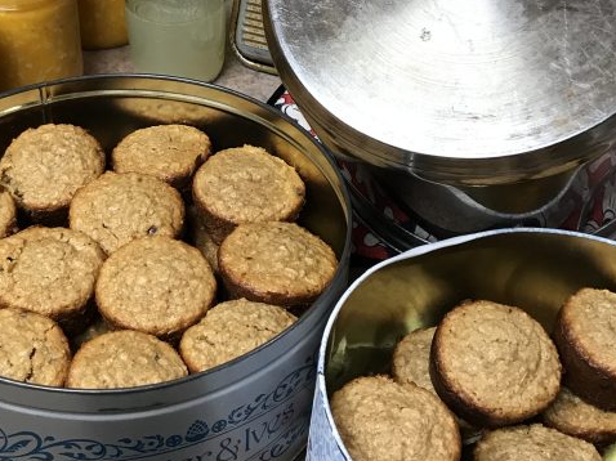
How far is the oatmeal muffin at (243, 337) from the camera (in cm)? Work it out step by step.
Endpoints: (182, 359), (286, 309)
Physical size: about 8.0 cm
Apparent size = sqrt((286 - 182)^2 + (359 - 309)^2) = 115 px
Focal length: about 970 px
Depth = focal length * physical size / apparent size = 970 * 8.0 / 115 = 67.5 cm
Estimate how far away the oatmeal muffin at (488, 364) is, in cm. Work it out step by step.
Endpoints: (430, 364), (561, 364)
Physical size: about 8.5 cm
Apparent size = 561 - 430 = 131 px
Depth = focal length * physical size / apparent size = 970 * 8.5 / 131 = 62.9 cm
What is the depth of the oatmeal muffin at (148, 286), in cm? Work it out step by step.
Endpoints: (95, 286), (217, 286)
Physical size: about 9.0 cm
Apparent size = 217 - 95 = 122 px
Depth = focal length * physical size / apparent size = 970 * 9.0 / 122 = 71.6 cm
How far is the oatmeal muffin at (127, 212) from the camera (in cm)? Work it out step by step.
Endpoints: (68, 212), (185, 212)
Physical size: about 9.4 cm
Apparent size = 185 - 68 = 117 px
Depth = focal length * physical size / apparent size = 970 * 9.4 / 117 = 77.9 cm
